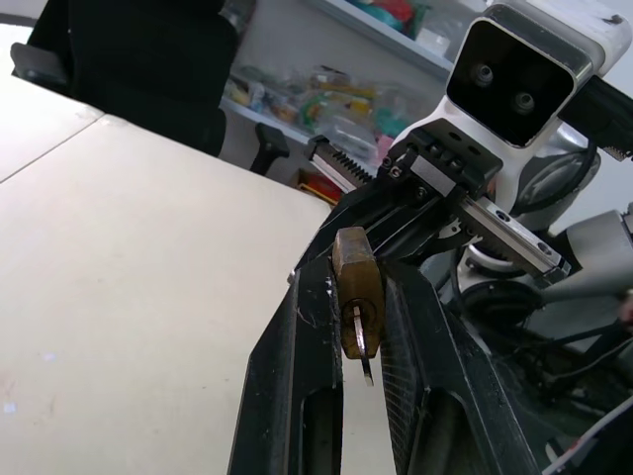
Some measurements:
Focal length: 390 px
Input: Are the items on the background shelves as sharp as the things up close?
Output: No, the items on the shelves look blurrier than the things close to the camera.
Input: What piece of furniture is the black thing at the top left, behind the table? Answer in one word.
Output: Chair
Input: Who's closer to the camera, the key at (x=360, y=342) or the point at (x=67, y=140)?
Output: Between the point at (x=67, y=140) and the key at (x=360, y=342), the nearer to the camera turns out to be the key at (x=360, y=342).
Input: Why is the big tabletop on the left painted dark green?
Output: The tabletop isn't dark green; it's a pale cream or off-white colour.
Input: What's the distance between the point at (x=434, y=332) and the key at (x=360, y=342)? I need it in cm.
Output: Going straight from the point at (x=434, y=332) to the key at (x=360, y=342) covers 2.0 centimetres.
